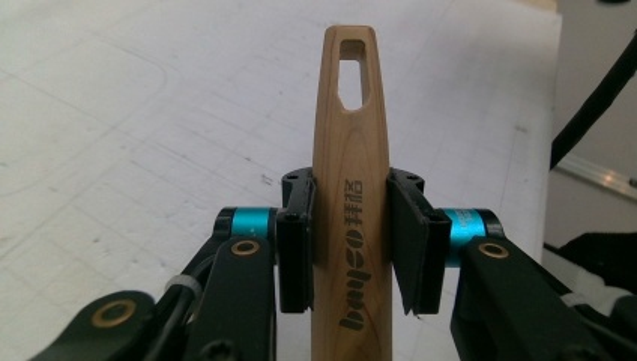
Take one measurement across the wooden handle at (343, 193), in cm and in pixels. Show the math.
Real size ≈ 1.8 cm
Endpoints: (316, 193), (385, 193)
Apparent size = 385 - 316 = 69 px
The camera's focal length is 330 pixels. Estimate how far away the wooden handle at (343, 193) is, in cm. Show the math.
Depth = focal length * real size / apparent size = 330 * 1.8 / 69 = 8.6 cm
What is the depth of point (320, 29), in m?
0.32
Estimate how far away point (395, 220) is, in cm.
8.6
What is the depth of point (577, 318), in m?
0.05
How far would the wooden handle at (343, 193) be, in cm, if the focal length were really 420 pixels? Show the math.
Depth = focal length * real size / apparent size = 420 * 1.8 / 69 = 11.0 cm
